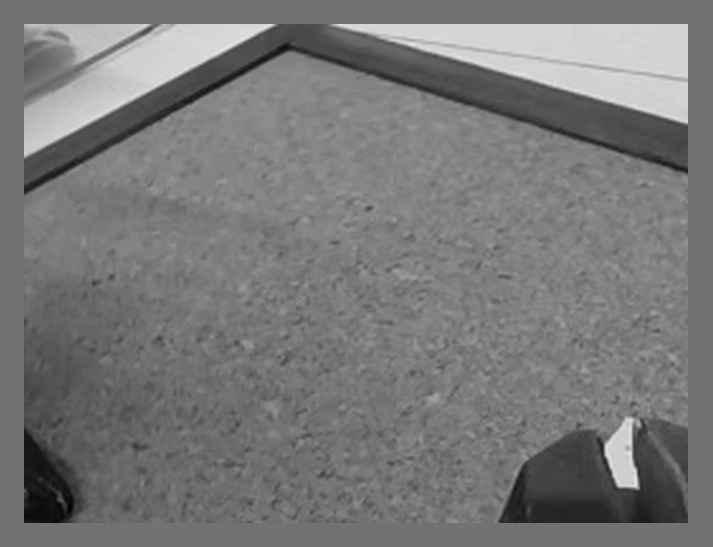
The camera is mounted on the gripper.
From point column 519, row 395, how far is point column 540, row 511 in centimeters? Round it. 13 centimetres
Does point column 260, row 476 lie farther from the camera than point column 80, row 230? No
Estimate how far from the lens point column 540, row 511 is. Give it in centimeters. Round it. 8 centimetres
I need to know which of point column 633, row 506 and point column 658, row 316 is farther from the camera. Point column 658, row 316
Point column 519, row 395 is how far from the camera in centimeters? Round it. 20 centimetres
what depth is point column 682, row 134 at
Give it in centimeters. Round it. 26 centimetres
